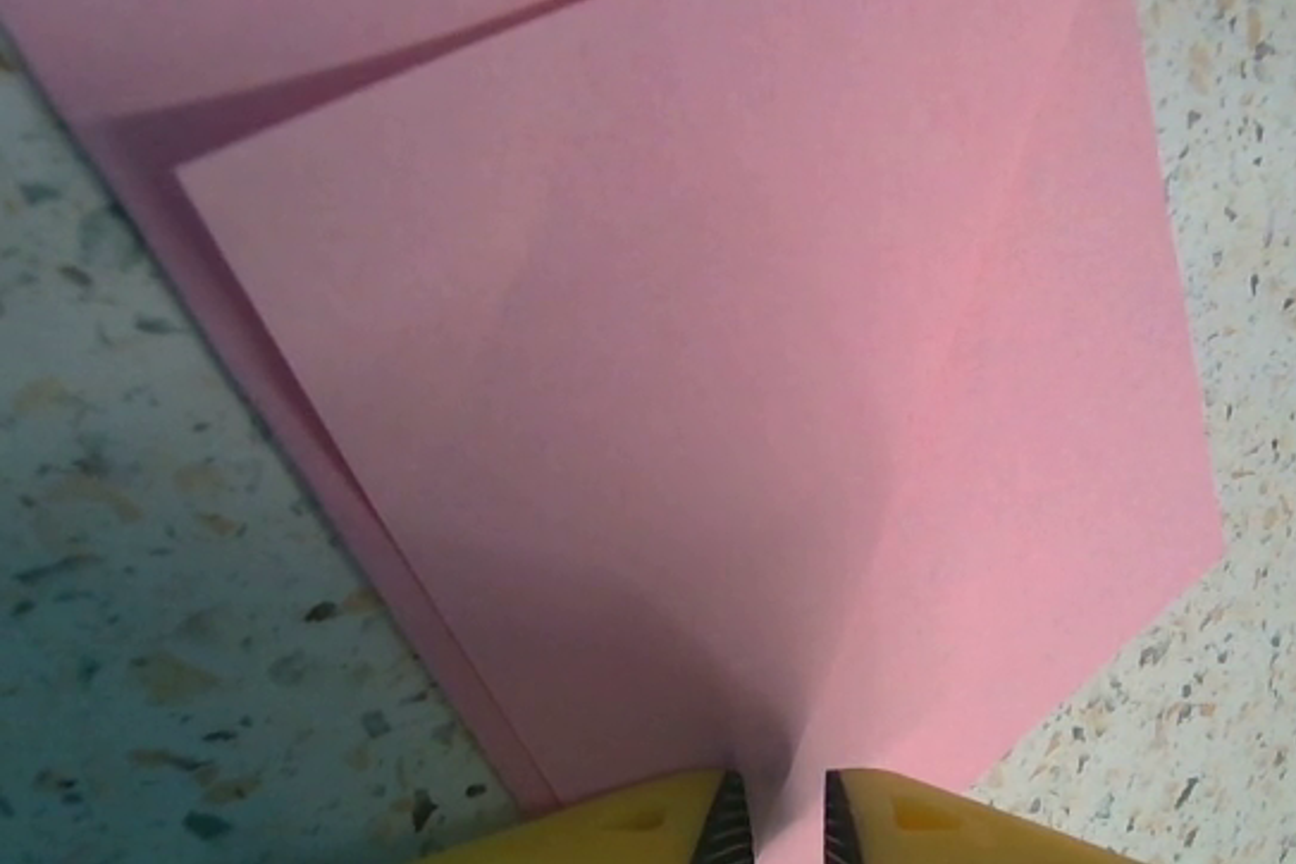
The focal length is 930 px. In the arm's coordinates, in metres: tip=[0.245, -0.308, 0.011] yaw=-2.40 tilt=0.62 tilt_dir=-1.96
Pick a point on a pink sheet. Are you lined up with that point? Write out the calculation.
Pink sheet: at (724, 316)
Where the gripper would land, going straight down: (764, 802)
Offset right in the picture ≈ -0.005 m
Offset up in the picture ≈ 0.049 m
Picture right, in the arm's axes = (cos(yaw), sin(yaw)) = (cos(-2.40), sin(-2.40)) = (-0.737, -0.675)
Picture up, in the arm's axes = (-sin(yaw), cos(yaw)) = (0.675, -0.737)
Move = offset right × picture right + offset up × picture up = -0.005 × (-0.737, -0.675) + 0.049 × (0.675, -0.737) = (0.037, -0.033) m
Goal = tip + move = (0.245, -0.308) + (0.037, -0.033) = (0.282, -0.341) m
Length of the move = √(0.037² + (-0.033)²) = 0.050 m
Lined up (within 0.02 m)? 0.050 ≥ 0.02, so no
